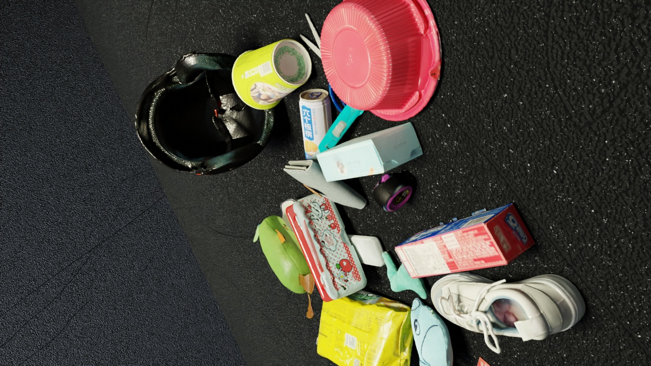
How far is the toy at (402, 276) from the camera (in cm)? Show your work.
Edges: (383, 260), (427, 295)
True size ≈ 9.5 cm
Size in pixels = √((427 − 383)² + (295 − 260)²) = 56 px
Focal length ≈ 470 px
Depth = focal length × true size / size in pixels = 470 × 9.5 / 56 = 79.7 cm
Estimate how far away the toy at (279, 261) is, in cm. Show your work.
Edges: (255, 229), (313, 316)
True size ≈ 22.6 cm
Size in pixels = √((313 − 255)² + (316 − 229)²) = 105 px
Depth = focal length × true size / size in pixels = 470 × 22.6 / 105 = 101.2 cm
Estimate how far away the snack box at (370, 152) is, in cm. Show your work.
Edges: (321, 170), (419, 140)
True size ≈ 15.3 cm
Size in pixels = √((419 − 321)² + (170 − 140)²) = 102 px
Depth = focal length × true size / size in pixels = 470 × 15.3 / 102 = 70.5 cm
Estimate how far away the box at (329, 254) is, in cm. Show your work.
Edges: (302, 197), (349, 294)
True size ≈ 20.7 cm
Size in pixels = √((349 − 302)² + (294 − 197)²) = 108 px
Depth = focal length × true size / size in pixels = 470 × 20.7 / 108 = 90.1 cm
